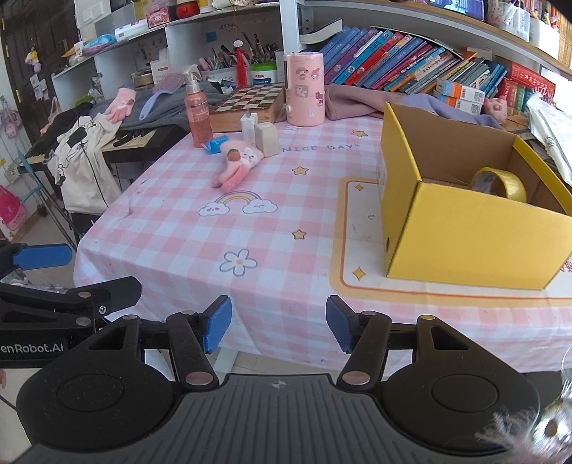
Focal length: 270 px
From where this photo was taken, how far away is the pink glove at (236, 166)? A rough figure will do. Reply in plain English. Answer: Maybe 369 mm.
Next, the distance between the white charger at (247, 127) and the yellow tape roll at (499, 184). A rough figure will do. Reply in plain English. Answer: Roughly 433 mm.
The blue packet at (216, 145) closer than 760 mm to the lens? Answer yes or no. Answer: Yes.
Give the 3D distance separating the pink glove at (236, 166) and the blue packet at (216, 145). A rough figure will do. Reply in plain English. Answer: My estimate is 131 mm.
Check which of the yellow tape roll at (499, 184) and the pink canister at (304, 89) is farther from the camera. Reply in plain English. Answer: I'd go with the pink canister.
